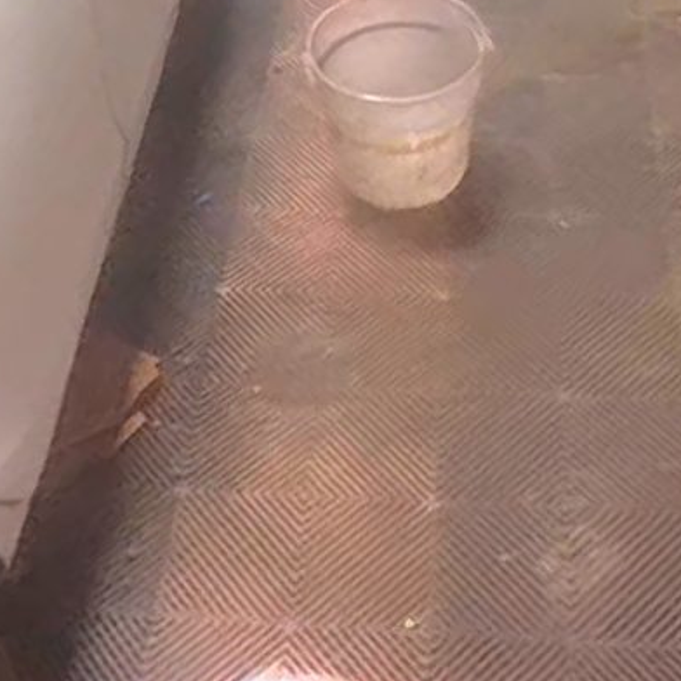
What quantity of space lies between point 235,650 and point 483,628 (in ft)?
1.184

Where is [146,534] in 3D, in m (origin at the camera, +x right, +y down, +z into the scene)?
(-0.303, 0.303, 1.630)

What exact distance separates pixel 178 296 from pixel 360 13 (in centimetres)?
63.1

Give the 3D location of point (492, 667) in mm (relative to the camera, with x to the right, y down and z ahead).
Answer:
(215, 462, 1476)

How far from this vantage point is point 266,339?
6.000 ft

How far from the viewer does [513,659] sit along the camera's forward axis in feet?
4.848

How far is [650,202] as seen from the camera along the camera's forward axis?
1.939 metres

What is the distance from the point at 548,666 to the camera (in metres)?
1.469

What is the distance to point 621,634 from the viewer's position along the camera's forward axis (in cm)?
147.3

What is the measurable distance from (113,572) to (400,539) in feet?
1.449

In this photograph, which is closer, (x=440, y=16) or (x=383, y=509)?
(x=383, y=509)

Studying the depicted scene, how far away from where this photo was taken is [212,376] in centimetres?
179.5

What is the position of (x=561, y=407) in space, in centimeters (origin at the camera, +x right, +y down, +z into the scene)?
(35.7, 10.7, 165.8)

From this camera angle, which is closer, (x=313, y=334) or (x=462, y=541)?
(x=462, y=541)

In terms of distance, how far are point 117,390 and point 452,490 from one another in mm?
591

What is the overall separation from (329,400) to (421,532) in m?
0.286

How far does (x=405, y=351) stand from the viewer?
5.792ft

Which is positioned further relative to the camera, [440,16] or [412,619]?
[440,16]

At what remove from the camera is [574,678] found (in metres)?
1.455

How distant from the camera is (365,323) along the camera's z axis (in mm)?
1807

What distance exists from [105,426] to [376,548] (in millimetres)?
496
